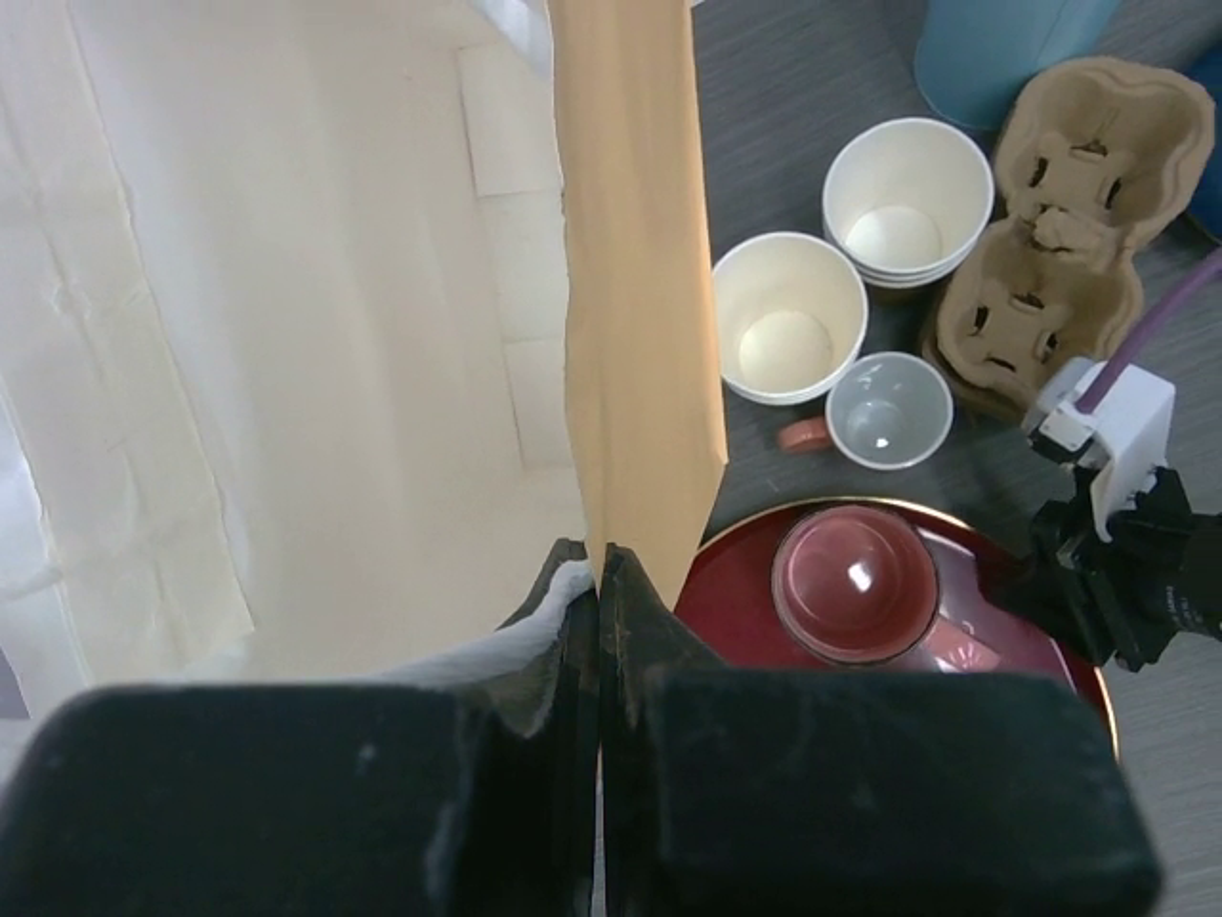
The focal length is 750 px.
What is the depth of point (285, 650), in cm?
32.1
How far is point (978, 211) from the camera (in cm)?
40.3
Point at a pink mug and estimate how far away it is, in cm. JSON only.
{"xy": [854, 574], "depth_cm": 49.1}
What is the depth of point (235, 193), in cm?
28.4
